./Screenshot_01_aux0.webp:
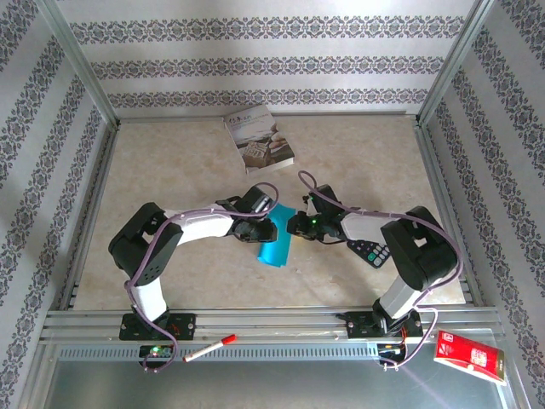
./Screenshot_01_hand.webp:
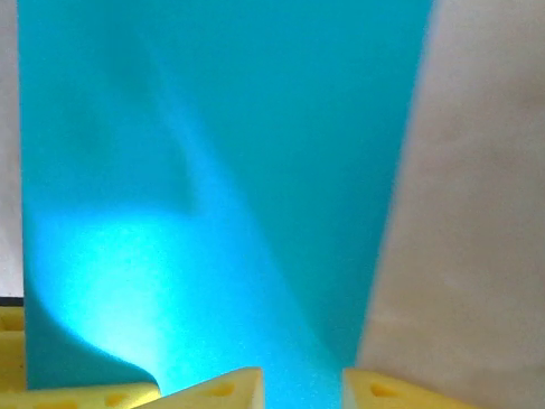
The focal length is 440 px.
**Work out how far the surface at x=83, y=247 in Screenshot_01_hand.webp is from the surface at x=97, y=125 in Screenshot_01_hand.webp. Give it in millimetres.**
Straight line: 33 millimeters.

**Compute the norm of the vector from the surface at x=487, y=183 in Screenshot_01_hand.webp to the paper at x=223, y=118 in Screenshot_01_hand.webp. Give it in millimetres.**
~59 millimeters

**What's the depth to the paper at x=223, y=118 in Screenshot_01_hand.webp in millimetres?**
That's 103 millimeters.

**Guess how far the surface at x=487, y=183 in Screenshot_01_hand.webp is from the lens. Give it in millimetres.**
70 millimeters from the camera.

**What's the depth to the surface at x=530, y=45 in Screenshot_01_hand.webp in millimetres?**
The depth is 63 millimeters.

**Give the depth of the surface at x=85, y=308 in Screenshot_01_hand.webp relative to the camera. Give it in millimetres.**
Its depth is about 123 millimeters.

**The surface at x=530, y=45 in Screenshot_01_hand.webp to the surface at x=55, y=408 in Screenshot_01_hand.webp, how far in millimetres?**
About 127 millimeters, straight-line.

